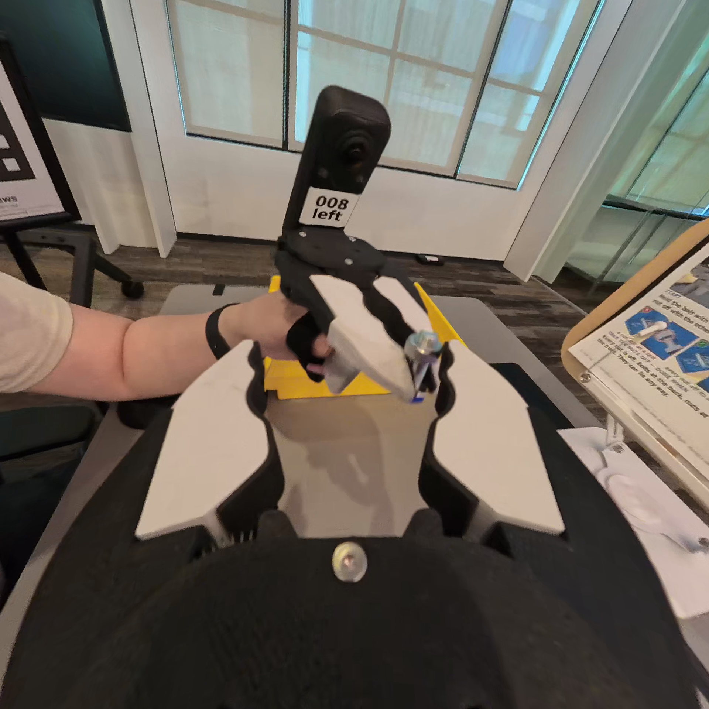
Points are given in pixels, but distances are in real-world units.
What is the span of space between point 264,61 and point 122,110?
1626 mm

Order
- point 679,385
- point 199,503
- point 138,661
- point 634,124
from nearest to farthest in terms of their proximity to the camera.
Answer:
point 138,661
point 199,503
point 679,385
point 634,124

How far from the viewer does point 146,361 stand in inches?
13.06

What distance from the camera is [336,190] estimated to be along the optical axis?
198mm

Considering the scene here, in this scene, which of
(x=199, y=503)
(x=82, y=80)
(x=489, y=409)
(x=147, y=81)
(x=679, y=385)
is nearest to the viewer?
(x=199, y=503)

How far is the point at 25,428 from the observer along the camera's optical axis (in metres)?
0.444

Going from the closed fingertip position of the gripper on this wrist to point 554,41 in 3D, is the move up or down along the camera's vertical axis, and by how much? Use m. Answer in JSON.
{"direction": "up", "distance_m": 2.387}

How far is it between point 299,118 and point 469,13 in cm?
138.1

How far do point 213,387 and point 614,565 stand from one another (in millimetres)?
106

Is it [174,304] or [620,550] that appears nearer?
[620,550]

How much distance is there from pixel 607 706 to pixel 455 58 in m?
3.236

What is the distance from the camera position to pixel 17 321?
27.4 cm

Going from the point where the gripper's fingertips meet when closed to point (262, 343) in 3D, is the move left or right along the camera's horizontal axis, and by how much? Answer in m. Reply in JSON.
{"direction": "left", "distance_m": 0.076}

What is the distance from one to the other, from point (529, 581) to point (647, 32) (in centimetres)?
372.7

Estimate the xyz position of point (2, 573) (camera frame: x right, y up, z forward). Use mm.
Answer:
(-389, -242, 329)

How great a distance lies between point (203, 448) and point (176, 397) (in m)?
0.368

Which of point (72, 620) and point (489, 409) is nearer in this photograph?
point (72, 620)

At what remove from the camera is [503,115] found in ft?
8.264

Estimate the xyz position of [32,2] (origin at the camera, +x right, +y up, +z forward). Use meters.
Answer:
(-0.860, 0.940, 0.794)

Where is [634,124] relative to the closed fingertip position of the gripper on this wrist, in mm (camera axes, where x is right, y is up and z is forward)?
(2301, 1880, 2300)

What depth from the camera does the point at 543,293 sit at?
295.5 centimetres

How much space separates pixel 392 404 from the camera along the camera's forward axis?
0.473 metres

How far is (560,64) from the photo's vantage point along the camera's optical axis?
7.776 ft

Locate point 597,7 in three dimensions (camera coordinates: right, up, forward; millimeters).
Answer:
(1795, 2562, 2199)

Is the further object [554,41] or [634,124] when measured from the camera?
[634,124]

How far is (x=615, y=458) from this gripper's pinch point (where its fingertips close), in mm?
522

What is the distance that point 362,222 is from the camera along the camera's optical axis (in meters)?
2.758
